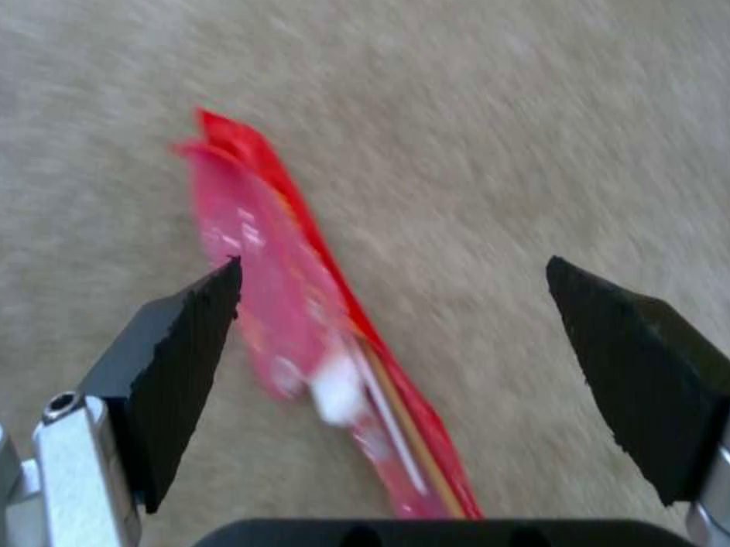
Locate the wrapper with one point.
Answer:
[303, 304]

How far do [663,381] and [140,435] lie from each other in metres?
0.107

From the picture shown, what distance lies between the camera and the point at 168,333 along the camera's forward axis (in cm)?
8.4

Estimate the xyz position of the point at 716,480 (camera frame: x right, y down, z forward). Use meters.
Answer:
(0.065, 0.029, 0.069)

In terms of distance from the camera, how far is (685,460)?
0.242 ft

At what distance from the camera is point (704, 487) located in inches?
2.82

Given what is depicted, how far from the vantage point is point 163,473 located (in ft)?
0.261

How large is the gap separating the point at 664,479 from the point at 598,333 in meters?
0.030

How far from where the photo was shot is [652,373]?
82 millimetres

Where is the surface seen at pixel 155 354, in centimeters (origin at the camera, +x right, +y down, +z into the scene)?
(-4.4, 1.3, 7.9)

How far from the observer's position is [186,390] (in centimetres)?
9.1

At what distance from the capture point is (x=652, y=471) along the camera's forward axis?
0.082 m

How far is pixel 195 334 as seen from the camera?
0.315ft
